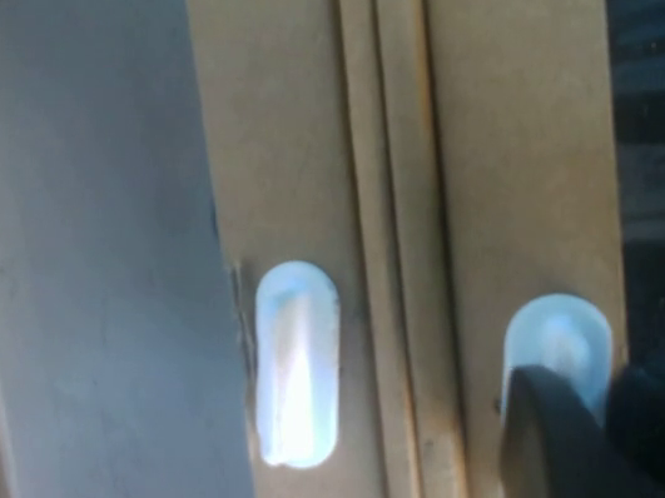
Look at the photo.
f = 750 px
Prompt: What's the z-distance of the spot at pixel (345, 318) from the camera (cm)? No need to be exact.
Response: 13 cm

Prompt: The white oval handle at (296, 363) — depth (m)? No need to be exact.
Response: 0.13 m

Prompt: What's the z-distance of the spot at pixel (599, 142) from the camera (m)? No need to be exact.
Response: 0.11 m

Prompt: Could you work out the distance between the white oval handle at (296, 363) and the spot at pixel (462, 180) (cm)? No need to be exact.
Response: 4 cm

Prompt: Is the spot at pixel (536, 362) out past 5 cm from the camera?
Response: yes

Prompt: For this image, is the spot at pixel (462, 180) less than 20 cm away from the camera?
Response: yes

